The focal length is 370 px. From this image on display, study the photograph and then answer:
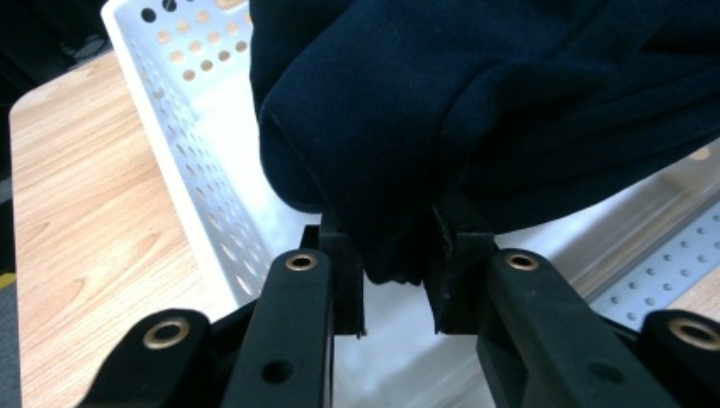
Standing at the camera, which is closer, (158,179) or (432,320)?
(432,320)

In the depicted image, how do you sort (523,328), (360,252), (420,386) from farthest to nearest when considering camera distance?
(420,386), (360,252), (523,328)

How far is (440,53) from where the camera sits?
7.8cm

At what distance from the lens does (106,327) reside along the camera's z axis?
203mm

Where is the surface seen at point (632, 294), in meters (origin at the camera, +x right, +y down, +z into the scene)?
(0.122, 0.041, 0.164)

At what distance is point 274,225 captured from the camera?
219 millimetres

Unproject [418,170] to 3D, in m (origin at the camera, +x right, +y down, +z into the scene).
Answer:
(0.013, -0.007, 0.080)

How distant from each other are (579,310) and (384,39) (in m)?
0.064

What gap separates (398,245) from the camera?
91mm

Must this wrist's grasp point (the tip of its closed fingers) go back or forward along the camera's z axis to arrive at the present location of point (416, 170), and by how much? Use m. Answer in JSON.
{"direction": "back", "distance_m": 0.032}

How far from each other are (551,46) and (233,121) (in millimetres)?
235

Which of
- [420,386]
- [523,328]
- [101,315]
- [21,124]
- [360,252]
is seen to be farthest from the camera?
[21,124]

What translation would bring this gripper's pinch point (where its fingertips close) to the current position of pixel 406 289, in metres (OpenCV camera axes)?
(0.013, 0.041, 0.073)

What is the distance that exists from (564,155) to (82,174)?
31.6 cm

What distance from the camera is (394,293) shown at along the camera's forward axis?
0.606 feet

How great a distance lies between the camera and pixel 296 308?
0.062 meters

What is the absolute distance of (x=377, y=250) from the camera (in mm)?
87

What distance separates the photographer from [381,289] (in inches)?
7.35

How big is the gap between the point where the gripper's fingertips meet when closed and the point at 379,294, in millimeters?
86

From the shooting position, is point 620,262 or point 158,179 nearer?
point 620,262

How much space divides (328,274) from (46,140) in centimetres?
35.1

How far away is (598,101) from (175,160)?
142mm

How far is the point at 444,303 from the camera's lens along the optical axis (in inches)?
3.37

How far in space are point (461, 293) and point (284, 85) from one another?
0.061 metres

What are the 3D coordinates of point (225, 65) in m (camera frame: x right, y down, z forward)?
(-0.104, -0.106, 0.282)

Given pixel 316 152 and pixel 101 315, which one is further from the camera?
pixel 101 315

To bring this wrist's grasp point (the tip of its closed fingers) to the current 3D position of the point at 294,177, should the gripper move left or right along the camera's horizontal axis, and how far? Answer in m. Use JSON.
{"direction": "left", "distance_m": 0.027}
